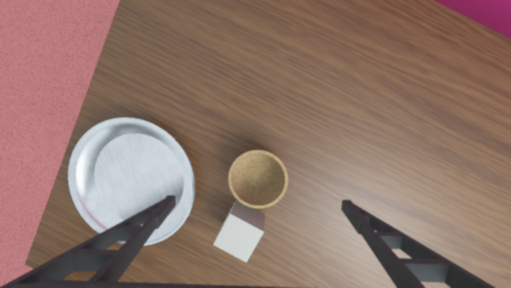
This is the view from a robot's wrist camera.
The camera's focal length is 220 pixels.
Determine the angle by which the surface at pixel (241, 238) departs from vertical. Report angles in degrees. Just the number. 90
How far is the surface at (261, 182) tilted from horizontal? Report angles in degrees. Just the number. 1
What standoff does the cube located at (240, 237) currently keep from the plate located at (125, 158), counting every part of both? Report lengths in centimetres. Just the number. 5.2
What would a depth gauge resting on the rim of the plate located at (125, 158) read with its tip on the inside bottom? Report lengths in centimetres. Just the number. 2.0
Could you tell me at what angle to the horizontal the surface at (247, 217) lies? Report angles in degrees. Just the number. 90
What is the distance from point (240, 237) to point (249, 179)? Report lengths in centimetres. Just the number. 8.1
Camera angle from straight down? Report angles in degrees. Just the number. 9
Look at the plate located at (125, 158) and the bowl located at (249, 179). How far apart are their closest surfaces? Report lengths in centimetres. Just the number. 5.4
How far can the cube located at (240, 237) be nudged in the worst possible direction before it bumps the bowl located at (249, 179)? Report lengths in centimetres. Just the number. 1.6
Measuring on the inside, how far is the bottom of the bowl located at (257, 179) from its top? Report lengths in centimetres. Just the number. 3.7
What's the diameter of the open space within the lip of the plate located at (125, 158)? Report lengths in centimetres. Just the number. 18.9
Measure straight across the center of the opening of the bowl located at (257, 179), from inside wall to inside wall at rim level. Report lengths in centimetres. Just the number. 7.3
